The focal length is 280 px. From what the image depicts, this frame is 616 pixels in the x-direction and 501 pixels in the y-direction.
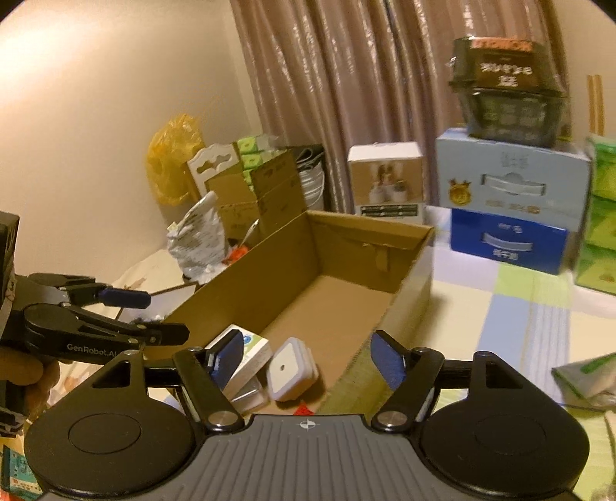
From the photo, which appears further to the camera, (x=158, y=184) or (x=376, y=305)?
(x=158, y=184)

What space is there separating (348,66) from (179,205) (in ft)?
4.10

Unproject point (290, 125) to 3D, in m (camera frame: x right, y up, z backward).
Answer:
(-0.109, 0.917, -1.722)

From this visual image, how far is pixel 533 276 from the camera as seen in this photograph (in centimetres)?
38.9

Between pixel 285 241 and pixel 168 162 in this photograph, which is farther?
pixel 168 162

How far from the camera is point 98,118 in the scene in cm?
103.7

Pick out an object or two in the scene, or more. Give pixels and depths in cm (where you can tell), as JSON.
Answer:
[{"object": "checked cloth", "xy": [516, 320], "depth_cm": 33.4}, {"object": "green-and-white pouch", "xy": [585, 376]}, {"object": "red snack packet", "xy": [302, 409], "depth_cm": 30.5}]

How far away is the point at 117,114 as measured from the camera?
44.01 inches

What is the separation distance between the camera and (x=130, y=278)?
52.49 inches

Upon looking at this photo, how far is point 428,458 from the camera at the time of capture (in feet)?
0.14

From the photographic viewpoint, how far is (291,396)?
1.016 ft

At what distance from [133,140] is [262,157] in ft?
2.43

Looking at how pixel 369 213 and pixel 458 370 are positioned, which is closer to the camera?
pixel 458 370

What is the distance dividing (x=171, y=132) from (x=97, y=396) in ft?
5.15

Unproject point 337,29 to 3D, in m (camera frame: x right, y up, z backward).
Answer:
(0.158, 1.255, -1.133)

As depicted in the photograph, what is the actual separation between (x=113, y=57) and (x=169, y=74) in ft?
1.26

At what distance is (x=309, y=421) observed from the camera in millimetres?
57

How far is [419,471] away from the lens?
40mm
